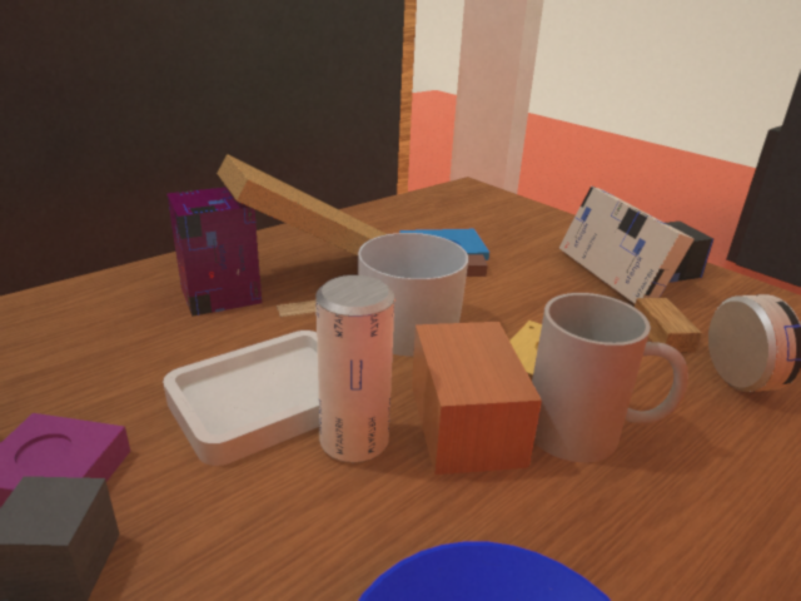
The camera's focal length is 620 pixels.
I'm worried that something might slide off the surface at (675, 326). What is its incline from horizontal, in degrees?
1°
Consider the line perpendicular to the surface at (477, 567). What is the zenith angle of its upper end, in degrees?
35°
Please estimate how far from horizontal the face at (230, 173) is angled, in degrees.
57°
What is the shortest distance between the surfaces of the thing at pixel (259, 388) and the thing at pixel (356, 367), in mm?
4mm
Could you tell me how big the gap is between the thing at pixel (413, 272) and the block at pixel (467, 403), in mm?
43mm
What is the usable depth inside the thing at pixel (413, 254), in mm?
80mm
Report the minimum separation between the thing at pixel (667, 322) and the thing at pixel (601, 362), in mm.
130mm
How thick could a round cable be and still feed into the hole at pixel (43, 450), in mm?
35mm
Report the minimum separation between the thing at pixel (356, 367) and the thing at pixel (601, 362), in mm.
113mm
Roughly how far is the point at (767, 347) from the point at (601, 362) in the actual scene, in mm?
187mm
